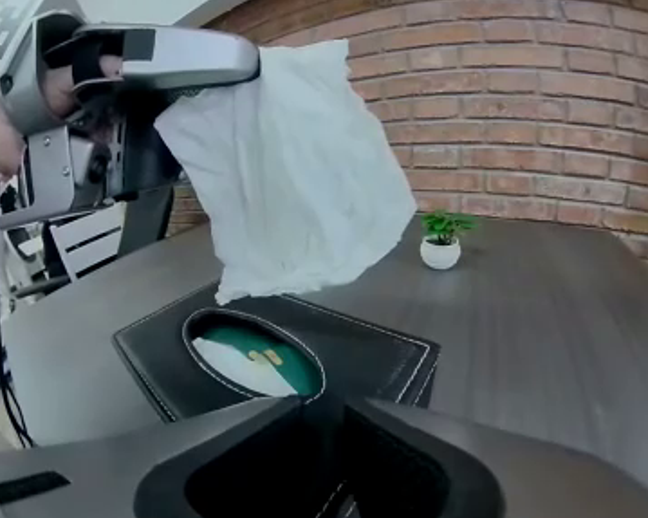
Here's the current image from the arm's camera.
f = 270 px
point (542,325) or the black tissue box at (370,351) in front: the black tissue box at (370,351)
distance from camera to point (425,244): 16.6 in
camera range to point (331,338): 6.4 in
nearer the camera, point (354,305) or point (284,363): point (284,363)
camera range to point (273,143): 5.2 in
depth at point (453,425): 2.8 in
